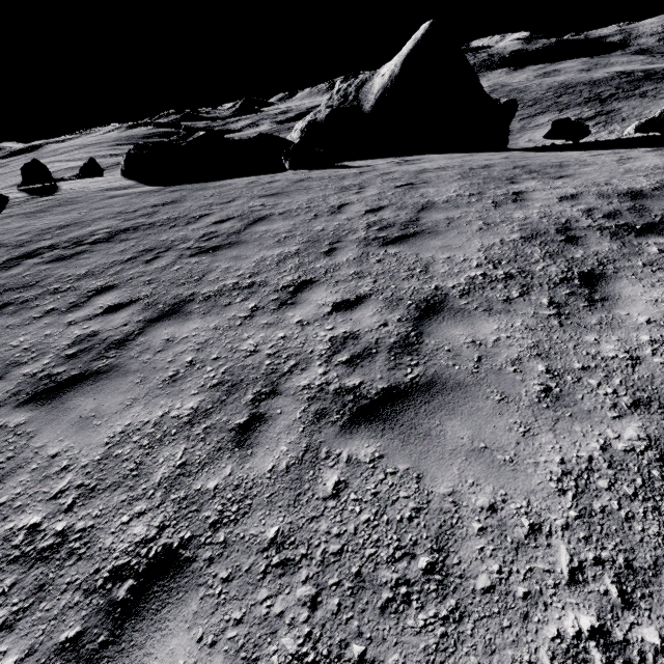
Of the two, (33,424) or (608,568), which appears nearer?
(608,568)

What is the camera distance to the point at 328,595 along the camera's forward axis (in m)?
2.14

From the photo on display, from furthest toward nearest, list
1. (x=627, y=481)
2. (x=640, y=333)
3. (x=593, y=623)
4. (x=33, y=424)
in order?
(x=33, y=424) > (x=640, y=333) > (x=627, y=481) > (x=593, y=623)

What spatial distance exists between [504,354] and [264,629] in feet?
10.5

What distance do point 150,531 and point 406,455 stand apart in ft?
7.05

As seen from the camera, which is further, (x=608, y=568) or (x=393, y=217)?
(x=393, y=217)

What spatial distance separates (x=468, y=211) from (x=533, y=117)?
2067 inches

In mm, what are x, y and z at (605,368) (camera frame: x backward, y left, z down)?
(-3246, -2673, 360)

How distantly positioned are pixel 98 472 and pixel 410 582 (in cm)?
293

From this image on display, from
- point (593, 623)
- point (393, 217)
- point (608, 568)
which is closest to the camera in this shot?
point (593, 623)

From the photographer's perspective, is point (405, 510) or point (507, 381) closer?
point (405, 510)

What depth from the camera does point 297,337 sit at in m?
4.39

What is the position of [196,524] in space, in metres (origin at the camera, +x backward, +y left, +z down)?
(-2.63, 1.07, 1.53)

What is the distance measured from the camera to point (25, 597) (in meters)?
2.40

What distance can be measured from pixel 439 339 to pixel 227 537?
291cm

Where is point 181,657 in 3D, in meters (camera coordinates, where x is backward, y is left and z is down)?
(-2.01, 0.91, 1.97)

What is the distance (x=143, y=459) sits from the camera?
321 centimetres

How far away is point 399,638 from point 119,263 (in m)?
8.39

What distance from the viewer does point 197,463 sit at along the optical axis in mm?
3078

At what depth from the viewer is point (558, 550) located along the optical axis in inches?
84.6

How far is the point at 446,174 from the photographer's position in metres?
10.1

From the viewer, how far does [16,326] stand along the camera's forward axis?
19.1 ft

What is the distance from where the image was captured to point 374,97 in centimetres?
1908
